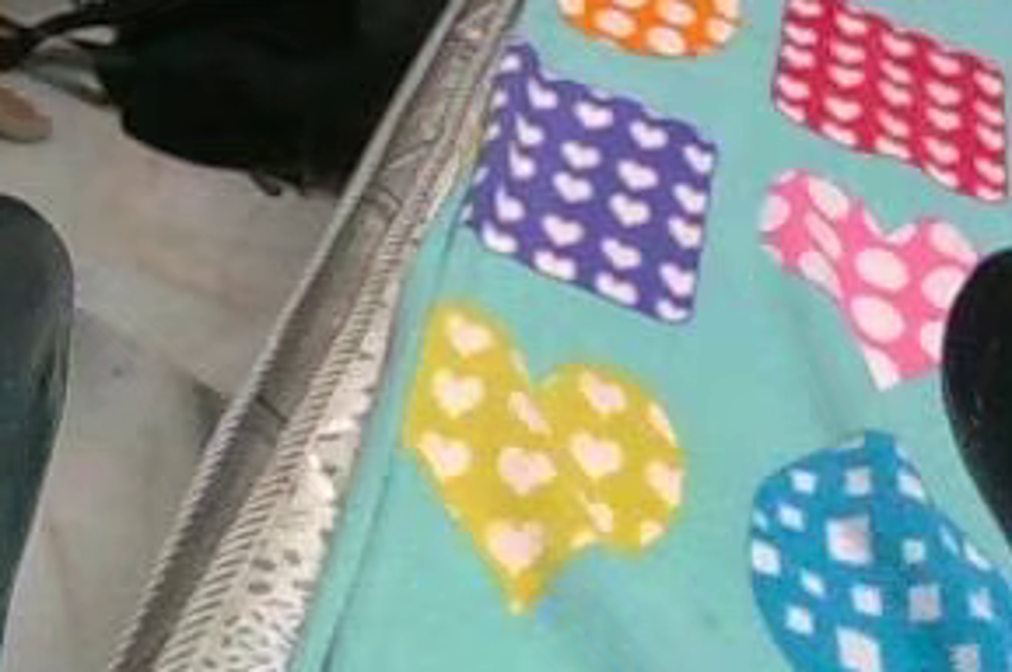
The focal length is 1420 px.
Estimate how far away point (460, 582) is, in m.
0.489
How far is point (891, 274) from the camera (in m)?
0.680
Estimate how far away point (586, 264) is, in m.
0.629
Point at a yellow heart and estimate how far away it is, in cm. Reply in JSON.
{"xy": [544, 474], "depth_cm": 53.3}
